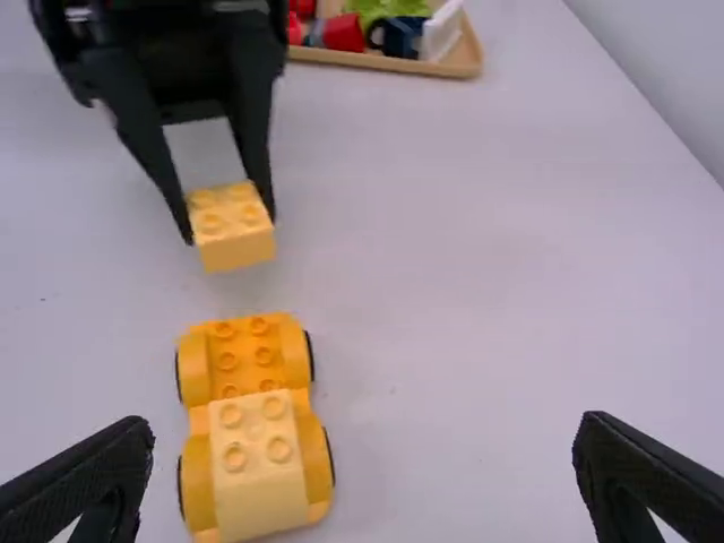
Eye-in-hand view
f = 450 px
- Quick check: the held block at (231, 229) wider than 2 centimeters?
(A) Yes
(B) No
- (A) Yes
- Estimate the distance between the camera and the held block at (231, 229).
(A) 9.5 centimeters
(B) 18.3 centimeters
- (B) 18.3 centimeters
